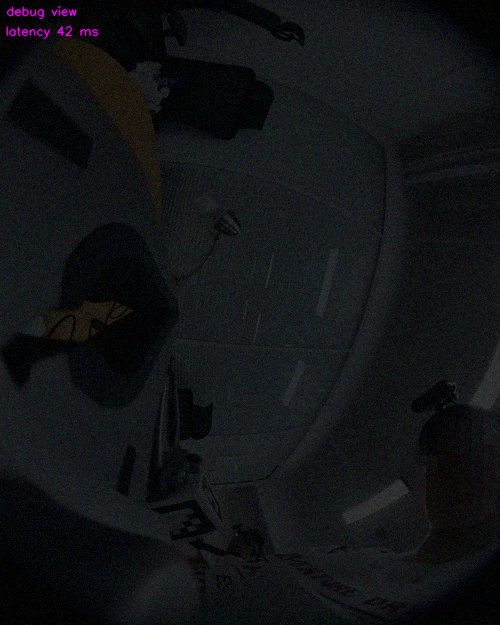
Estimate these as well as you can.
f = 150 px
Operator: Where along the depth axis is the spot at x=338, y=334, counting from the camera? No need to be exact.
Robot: 120 cm
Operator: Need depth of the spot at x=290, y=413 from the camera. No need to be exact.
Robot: 140 cm
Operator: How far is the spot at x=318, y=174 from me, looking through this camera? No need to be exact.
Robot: 78 cm
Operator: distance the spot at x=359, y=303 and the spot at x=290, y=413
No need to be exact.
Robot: 127 cm
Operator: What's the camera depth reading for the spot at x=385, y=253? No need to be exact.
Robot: 108 cm
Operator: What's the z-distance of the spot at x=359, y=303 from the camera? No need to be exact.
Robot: 116 cm
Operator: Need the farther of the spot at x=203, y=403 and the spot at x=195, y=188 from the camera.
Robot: the spot at x=203, y=403
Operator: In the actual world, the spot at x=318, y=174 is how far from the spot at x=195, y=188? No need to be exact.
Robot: 84 cm
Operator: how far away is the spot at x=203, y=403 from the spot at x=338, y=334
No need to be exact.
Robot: 128 cm
